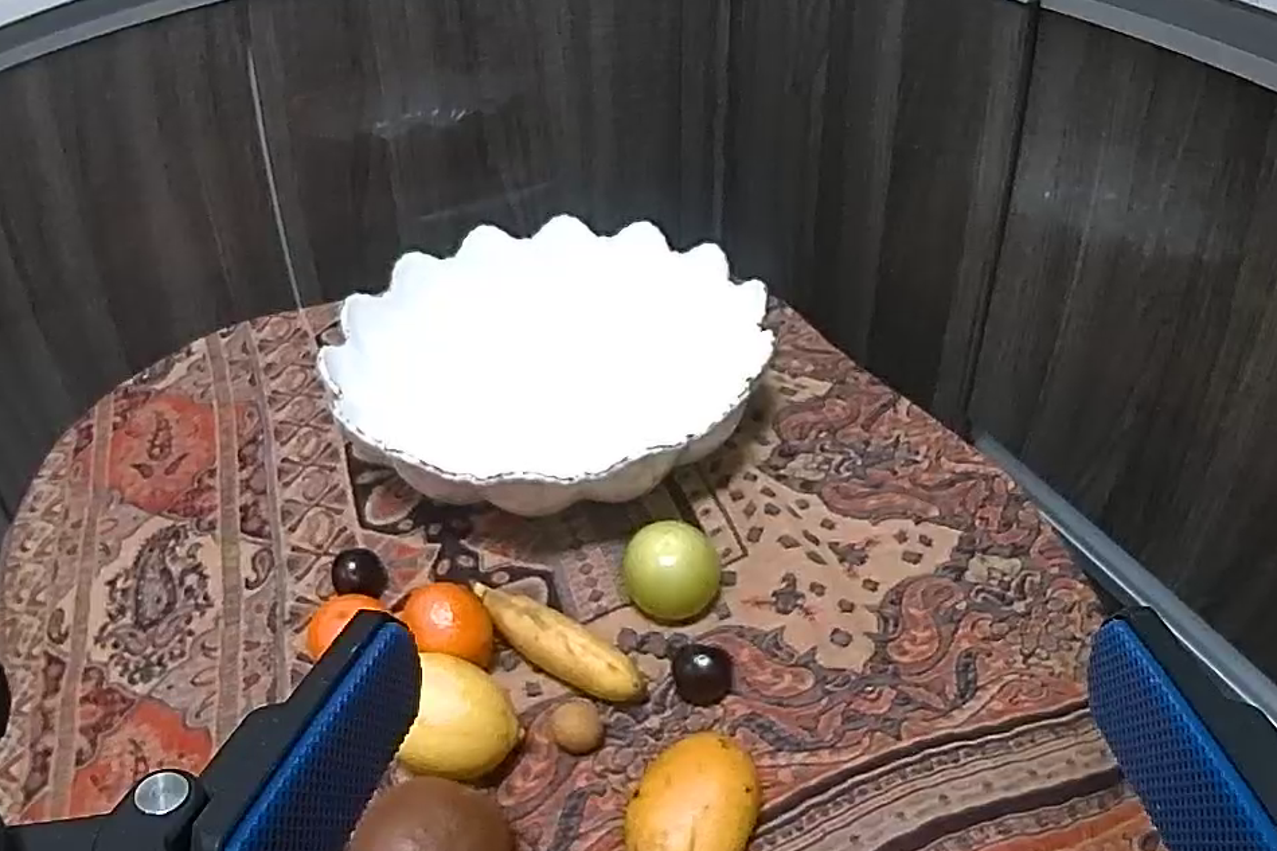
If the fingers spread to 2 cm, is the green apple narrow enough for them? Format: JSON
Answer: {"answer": false}
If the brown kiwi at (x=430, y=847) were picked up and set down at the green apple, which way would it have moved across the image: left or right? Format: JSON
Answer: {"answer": "right"}
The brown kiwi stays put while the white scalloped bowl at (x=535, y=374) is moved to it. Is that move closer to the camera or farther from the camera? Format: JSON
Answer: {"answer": "closer"}
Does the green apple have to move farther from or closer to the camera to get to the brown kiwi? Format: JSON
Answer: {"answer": "closer"}
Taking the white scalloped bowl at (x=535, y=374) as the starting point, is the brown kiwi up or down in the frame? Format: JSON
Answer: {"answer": "down"}
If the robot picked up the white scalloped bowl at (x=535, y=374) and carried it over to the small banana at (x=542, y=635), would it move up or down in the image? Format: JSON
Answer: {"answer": "down"}
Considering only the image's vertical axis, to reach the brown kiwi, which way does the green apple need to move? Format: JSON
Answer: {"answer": "down"}
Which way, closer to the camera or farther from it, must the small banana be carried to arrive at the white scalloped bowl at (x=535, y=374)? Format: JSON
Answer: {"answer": "farther"}
